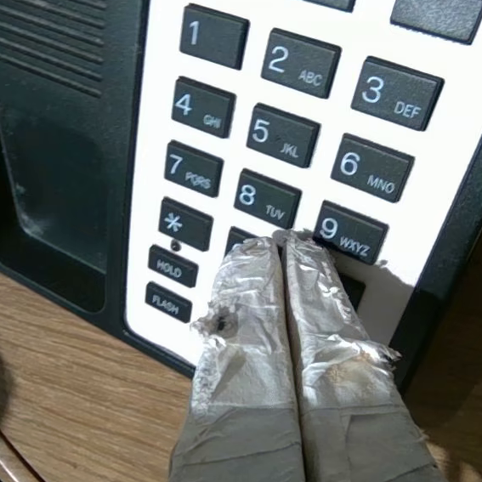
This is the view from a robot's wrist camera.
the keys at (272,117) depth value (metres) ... 0.11
